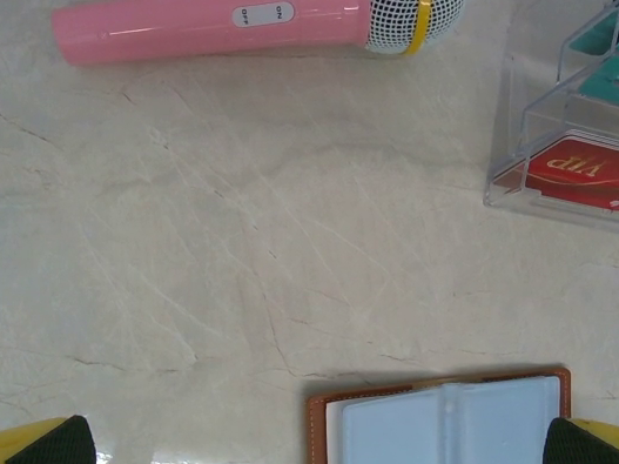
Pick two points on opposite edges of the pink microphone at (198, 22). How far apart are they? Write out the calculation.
True size ≈ 17.2 cm
Opposite edges: (54, 28), (459, 13)
Size in pixels = √((459 − 54)² + (28 − 13)²) = 405 px
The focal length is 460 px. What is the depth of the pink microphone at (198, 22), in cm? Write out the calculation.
Distance from the camera = focal length × true size / size in pixels = 460 × 17.2 / 405 = 19.5 cm
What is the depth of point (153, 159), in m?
0.21
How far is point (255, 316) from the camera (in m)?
0.23
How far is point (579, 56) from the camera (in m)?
0.20
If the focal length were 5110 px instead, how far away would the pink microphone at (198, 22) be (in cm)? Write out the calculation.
Distance from the camera = focal length × true size / size in pixels = 5110 × 17.2 / 405 = 217.0 cm
